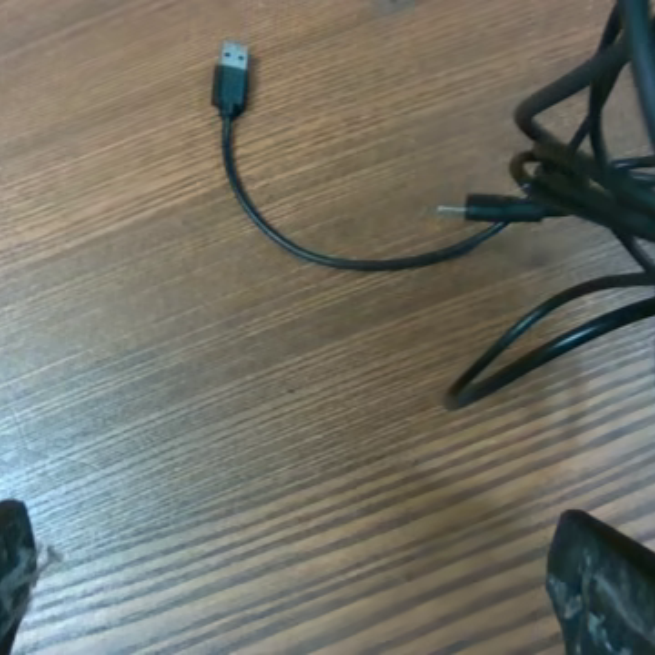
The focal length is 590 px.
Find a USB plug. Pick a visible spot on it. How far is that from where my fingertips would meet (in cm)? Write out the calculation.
Where the fingertips would meet: pixel (293, 537), depth ≈ 9.5 cm
USB plug: pixel (231, 71), depth ≈ 25.1 cm
Forward = object depth − fingertip depth = 25.1 − 9.5 = 15.6 cm
Right of the fingertips ≈ -2.8 cm
Down from the fingertips ≈ -14.3 cm
Straight-line distance = √(forward² + right² + down²) = √(15.6² + (-2.8)² + (-14.3)²) = 21.3 cm
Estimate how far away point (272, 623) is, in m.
0.20
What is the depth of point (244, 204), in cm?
24.2
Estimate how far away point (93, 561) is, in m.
0.21
